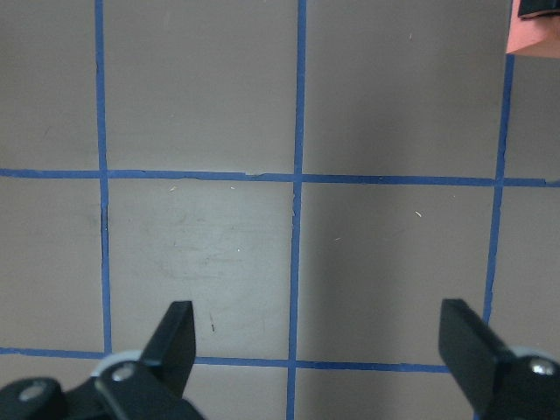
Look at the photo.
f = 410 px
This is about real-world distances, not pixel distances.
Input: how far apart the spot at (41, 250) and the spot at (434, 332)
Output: Approx. 50.6 cm.
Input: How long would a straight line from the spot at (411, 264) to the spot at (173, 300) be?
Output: Approx. 30.1 cm.
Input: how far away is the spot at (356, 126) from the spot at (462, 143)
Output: Approx. 12.6 cm.
